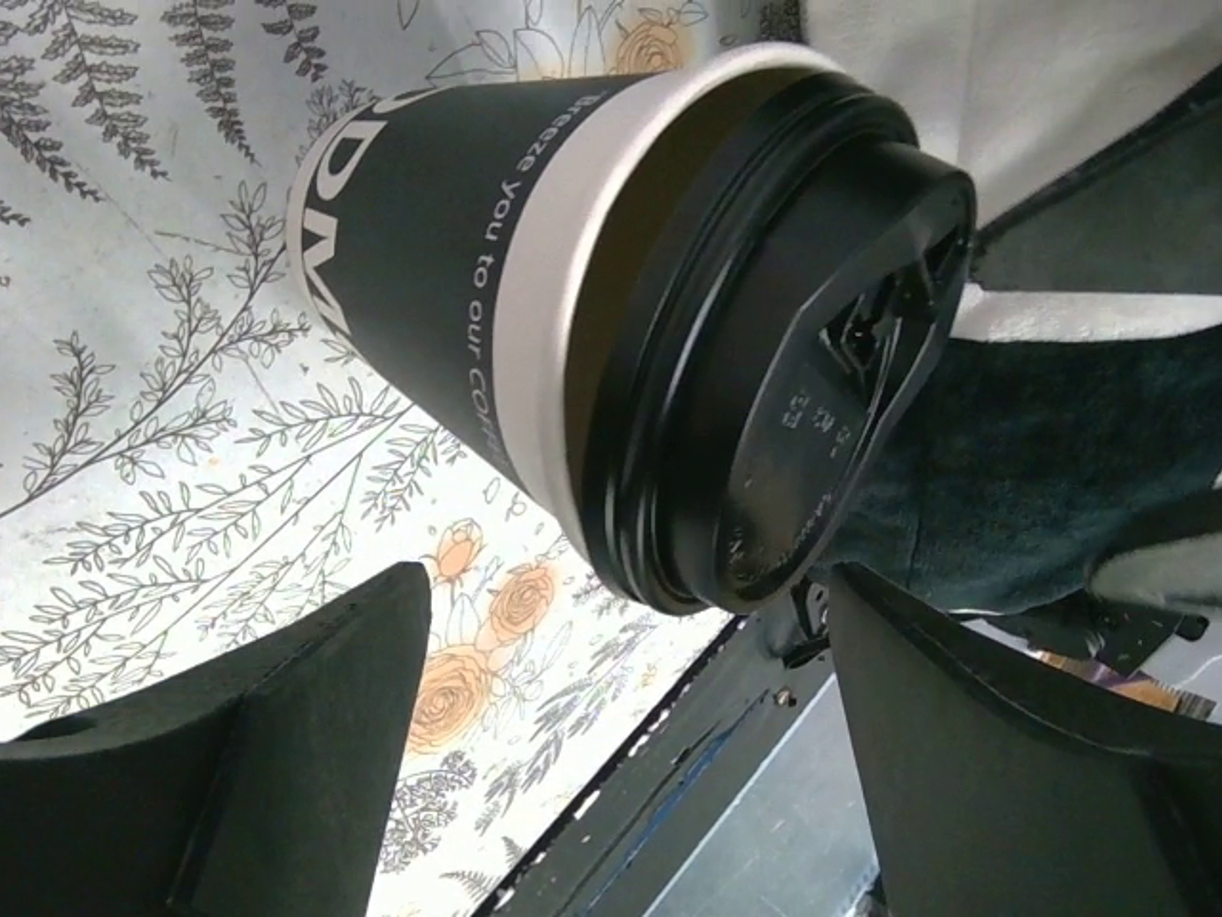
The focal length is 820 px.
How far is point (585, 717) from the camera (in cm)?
33.5
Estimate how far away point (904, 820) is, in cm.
10.8
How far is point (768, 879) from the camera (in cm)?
55.6
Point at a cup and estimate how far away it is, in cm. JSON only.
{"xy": [636, 262], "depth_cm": 10.4}
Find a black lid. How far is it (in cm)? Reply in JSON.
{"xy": [793, 300], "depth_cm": 10.5}
